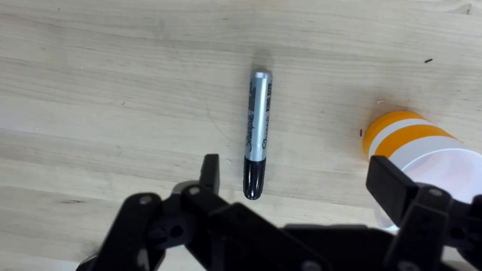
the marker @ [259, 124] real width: 20 millimetres.
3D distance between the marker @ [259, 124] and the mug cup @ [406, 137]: 125 millimetres.
